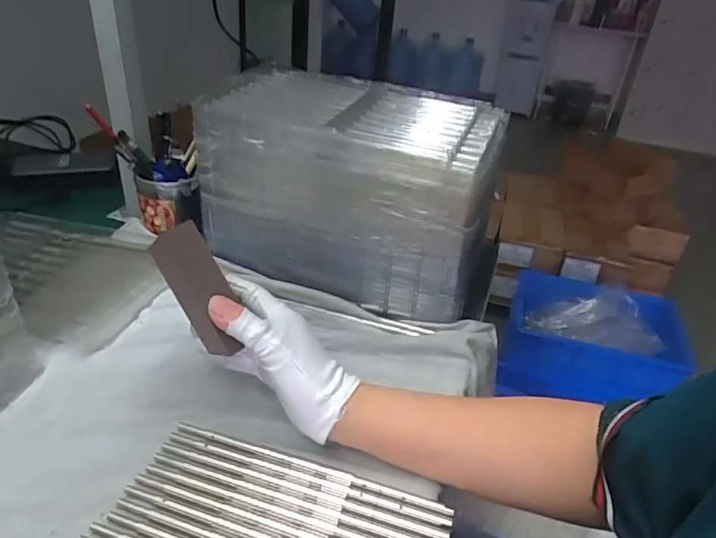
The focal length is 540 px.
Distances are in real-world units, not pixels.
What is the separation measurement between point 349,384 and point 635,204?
5.217ft

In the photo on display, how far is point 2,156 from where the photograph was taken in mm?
775

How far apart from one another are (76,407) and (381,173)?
0.31 m

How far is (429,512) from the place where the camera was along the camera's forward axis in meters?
0.36

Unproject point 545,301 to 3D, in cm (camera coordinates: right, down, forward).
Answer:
(52.0, 8.9, 149.2)

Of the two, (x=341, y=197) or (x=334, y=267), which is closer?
(x=341, y=197)

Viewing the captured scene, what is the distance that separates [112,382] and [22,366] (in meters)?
0.07

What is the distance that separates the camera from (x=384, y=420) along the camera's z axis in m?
0.37

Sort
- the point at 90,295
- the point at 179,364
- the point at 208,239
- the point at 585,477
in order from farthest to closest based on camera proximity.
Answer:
1. the point at 208,239
2. the point at 90,295
3. the point at 179,364
4. the point at 585,477

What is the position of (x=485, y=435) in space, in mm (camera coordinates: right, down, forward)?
(88, 115, 373)

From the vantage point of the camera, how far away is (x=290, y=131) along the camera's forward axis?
1.556 feet

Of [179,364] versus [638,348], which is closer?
[179,364]

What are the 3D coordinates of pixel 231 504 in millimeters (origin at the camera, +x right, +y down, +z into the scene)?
(-84, 157, 359)

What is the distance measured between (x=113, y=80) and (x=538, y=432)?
55.5 centimetres

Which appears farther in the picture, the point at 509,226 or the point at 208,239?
the point at 509,226

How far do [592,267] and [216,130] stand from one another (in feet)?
4.50

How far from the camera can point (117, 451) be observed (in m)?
0.40

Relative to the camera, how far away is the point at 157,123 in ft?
2.05

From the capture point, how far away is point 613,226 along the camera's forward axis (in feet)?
5.68

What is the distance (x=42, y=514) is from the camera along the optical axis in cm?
35.3

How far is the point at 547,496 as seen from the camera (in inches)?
14.47

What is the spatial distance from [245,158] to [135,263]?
16.8cm

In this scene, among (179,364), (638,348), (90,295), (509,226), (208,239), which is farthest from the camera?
(509,226)
